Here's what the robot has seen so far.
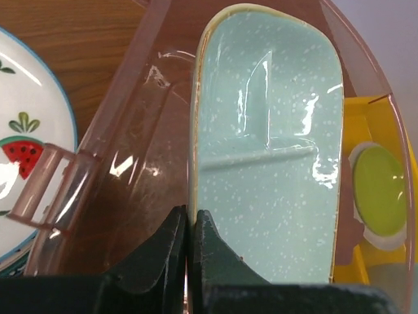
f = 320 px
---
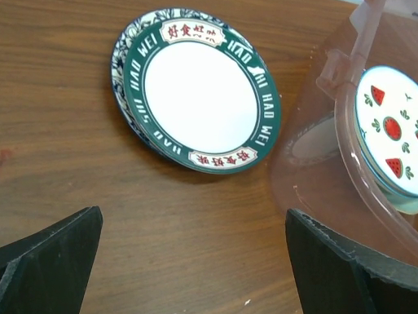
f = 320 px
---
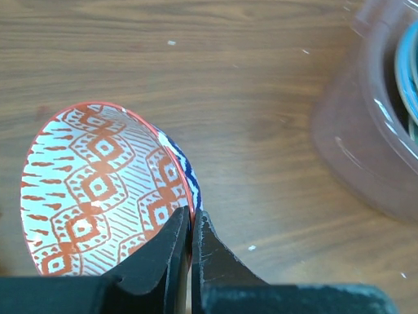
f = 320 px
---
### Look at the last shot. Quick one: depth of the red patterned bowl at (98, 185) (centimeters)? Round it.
About 21cm.

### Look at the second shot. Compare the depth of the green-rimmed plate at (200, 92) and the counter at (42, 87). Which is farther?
The green-rimmed plate.

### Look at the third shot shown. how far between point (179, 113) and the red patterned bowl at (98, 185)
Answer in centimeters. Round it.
About 20cm.

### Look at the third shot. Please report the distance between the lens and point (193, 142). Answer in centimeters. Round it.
About 38cm.

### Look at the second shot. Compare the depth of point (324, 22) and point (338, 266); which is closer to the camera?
Point (338, 266).

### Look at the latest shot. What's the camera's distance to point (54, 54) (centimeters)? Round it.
About 37cm.

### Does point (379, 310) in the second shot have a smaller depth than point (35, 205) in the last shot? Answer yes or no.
Yes.

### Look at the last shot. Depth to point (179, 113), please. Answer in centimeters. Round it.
About 39cm.

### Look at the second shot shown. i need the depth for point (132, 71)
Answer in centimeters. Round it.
About 34cm.

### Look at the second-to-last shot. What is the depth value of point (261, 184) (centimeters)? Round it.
About 40cm.

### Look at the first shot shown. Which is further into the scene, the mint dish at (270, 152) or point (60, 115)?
Point (60, 115).

